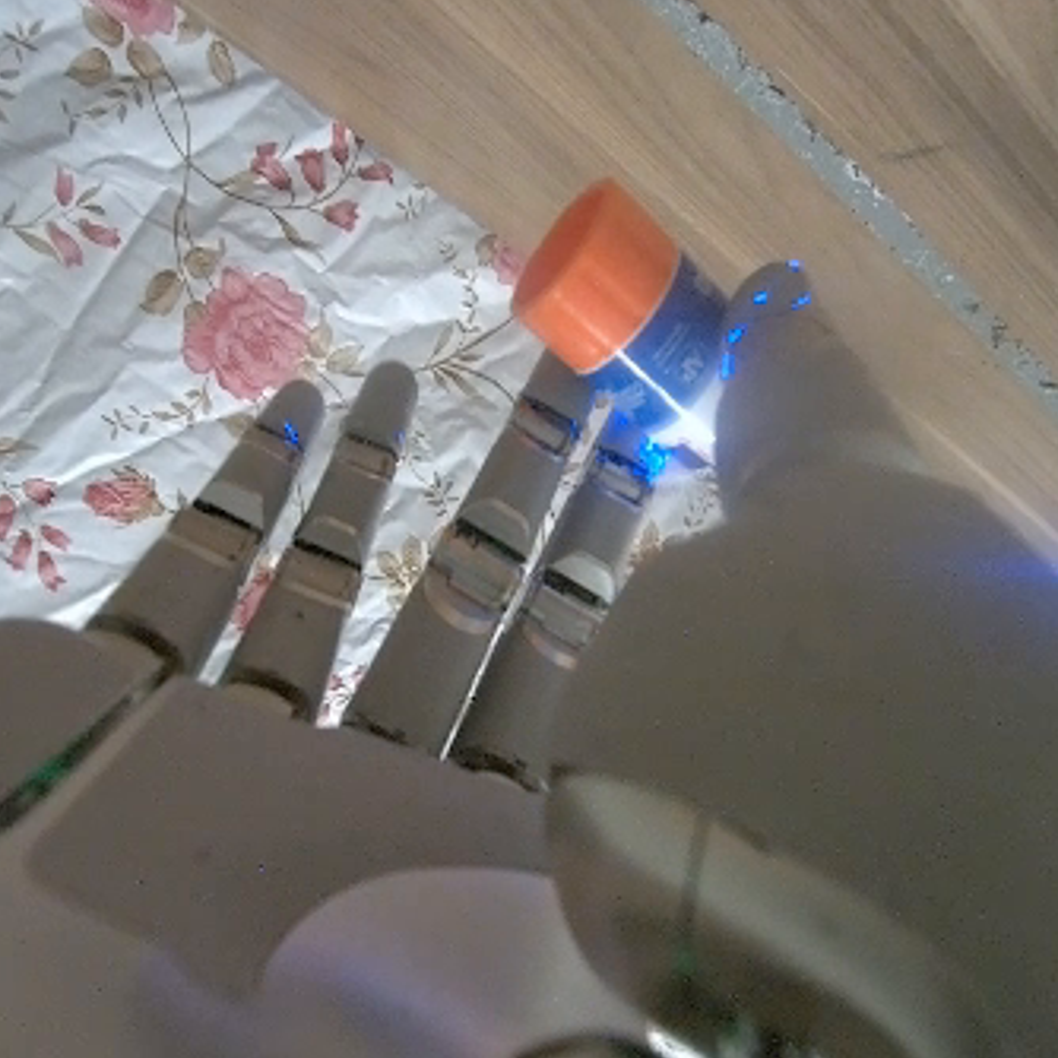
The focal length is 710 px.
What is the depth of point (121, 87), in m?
0.417
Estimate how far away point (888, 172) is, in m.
0.287
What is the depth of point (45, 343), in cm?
42.9
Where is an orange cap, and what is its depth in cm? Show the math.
Pixel: (597, 274)
Endpoints: (549, 231), (641, 322)
Size in pixels = sqrt((641 - 549)**2 + (322 - 231)**2) = 129 px
Actual size ~ 2.3 cm
Distance = focal length * actual size / size in pixels = 710 * 2.3 / 129 = 12.7 cm
